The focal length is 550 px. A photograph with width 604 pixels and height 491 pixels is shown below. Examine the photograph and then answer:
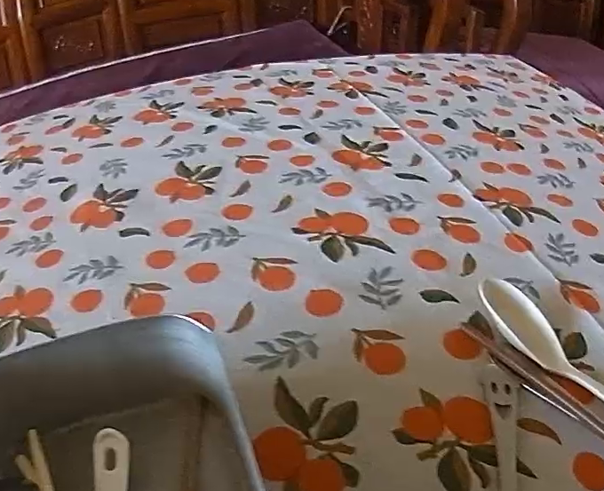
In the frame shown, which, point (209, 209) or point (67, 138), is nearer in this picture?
point (209, 209)

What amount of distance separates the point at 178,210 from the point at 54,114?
0.980 feet

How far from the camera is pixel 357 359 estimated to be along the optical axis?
0.26 m

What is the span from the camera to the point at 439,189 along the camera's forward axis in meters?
0.40

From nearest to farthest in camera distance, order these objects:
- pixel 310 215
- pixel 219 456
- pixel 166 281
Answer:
pixel 219 456 < pixel 166 281 < pixel 310 215

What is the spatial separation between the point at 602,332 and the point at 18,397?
0.30 meters

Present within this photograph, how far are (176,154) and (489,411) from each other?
328 millimetres

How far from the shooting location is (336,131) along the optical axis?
1.570 ft

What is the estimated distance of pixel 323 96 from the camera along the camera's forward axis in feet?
1.81

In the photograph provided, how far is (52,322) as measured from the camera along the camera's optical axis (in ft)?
0.96

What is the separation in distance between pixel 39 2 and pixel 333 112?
0.91 meters

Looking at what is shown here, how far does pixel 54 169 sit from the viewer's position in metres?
0.45

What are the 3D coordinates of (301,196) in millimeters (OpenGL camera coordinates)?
(0, 35, -388)

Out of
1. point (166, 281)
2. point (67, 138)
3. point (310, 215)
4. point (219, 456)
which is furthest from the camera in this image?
point (67, 138)

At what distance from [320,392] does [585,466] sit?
13.0cm

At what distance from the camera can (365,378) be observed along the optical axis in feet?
0.83

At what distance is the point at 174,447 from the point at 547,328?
7.80 inches

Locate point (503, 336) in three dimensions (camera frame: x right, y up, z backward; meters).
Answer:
(0.107, -0.045, -0.274)

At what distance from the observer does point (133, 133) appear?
49.7cm

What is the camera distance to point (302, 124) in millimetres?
492

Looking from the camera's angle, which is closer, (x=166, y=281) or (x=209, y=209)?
(x=166, y=281)

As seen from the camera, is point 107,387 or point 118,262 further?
point 118,262

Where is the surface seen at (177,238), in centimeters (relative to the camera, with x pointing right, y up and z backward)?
(-8.1, 0.7, -35.2)
